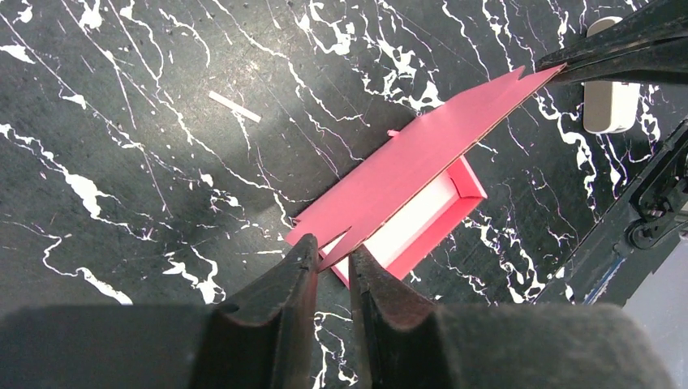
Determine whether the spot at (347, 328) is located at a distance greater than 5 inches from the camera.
Yes.
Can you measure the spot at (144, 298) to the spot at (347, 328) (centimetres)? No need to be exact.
Estimated: 15 centimetres.
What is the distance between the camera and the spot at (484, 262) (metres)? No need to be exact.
I'd estimate 0.33 metres.
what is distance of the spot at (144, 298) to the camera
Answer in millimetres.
224 millimetres or so.
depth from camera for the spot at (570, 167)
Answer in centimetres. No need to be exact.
Maybe 35 centimetres.
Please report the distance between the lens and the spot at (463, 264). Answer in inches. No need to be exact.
The depth is 13 inches.
